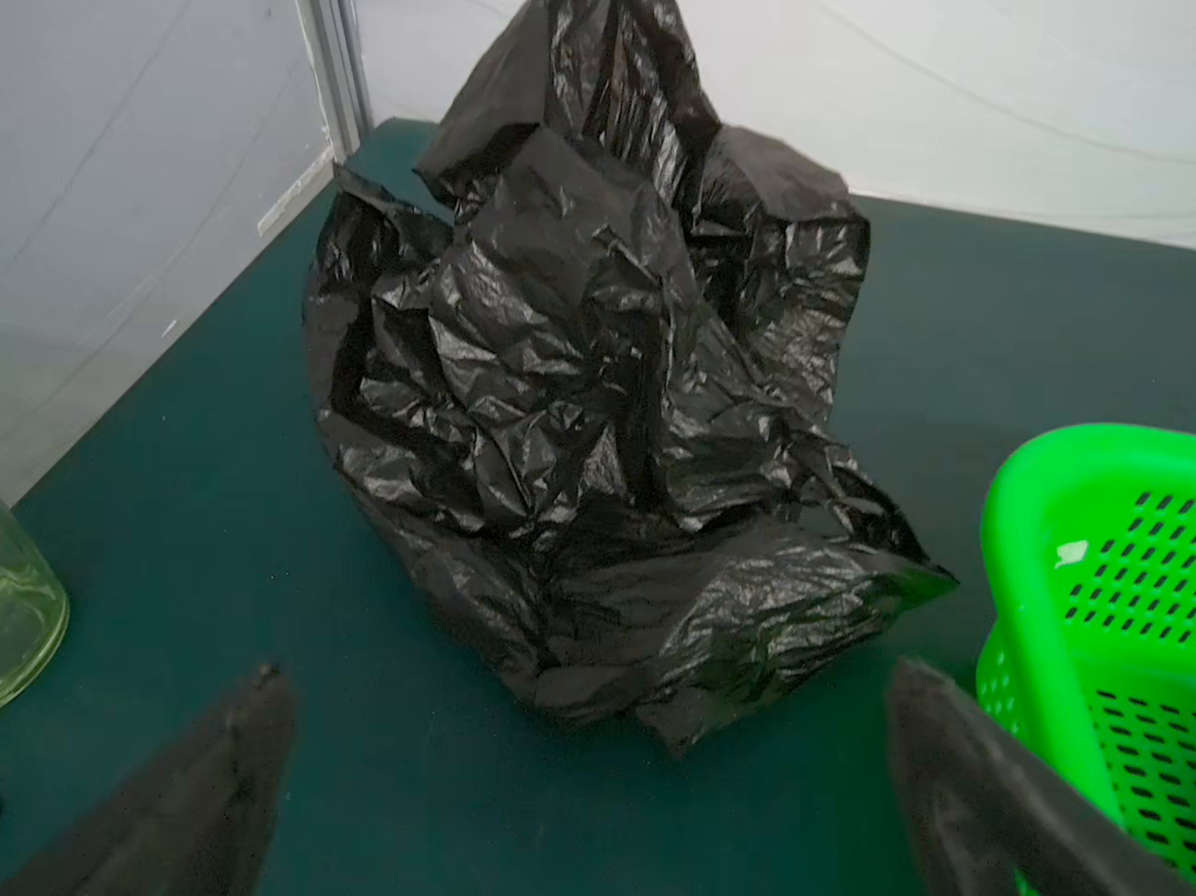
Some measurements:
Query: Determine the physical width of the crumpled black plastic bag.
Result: It's about 222mm across.
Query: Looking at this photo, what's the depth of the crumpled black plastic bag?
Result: 247mm from the camera.
